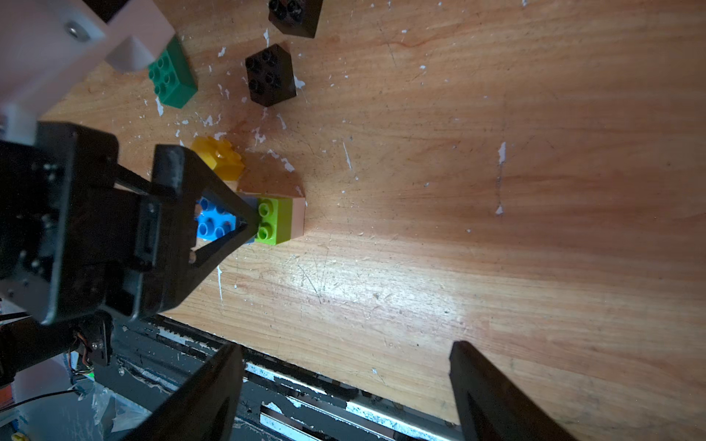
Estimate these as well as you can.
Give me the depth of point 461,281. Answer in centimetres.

17.0 centimetres, roughly.

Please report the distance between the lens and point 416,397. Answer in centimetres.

Roughly 18.8 centimetres.

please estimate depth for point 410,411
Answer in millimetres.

About 196 millimetres.

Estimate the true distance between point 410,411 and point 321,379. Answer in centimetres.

About 7.9 centimetres, straight-line.

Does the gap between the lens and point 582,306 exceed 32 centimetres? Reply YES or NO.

NO

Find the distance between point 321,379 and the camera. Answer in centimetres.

22.6 centimetres from the camera.

